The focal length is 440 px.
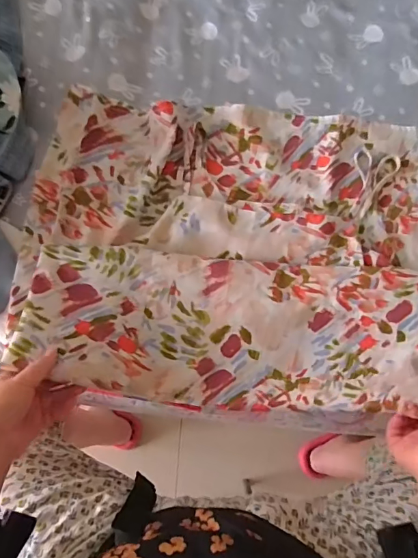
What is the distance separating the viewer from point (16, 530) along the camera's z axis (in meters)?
0.39

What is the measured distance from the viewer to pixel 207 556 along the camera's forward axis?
0.29 meters

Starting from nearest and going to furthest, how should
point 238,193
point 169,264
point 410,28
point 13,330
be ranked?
point 13,330
point 169,264
point 238,193
point 410,28

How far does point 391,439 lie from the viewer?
499mm

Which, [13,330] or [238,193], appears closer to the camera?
[13,330]

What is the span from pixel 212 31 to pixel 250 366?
18.98 inches

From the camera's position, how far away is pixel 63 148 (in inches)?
23.67

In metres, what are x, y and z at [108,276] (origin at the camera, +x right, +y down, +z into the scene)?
(-0.122, -0.001, 0.536)

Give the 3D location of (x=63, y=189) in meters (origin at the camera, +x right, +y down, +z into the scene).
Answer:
(-0.188, -0.112, 0.579)

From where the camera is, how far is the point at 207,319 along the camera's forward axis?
546 mm

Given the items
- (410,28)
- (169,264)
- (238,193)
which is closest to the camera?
(169,264)

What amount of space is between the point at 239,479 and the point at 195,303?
0.58 metres

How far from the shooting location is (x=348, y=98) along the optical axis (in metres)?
0.64

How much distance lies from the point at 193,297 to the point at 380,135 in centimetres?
32.7

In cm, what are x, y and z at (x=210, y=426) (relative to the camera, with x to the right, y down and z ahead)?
(0.2, 33.9, 98.3)

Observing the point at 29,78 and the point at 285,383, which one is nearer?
the point at 285,383

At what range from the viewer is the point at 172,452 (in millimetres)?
960

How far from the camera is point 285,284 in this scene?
560 mm

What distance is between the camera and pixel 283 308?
547mm

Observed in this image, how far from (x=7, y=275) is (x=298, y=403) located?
0.38 m

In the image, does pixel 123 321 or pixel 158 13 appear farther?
pixel 158 13

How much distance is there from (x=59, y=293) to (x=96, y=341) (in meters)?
0.07

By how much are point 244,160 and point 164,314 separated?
0.23 m
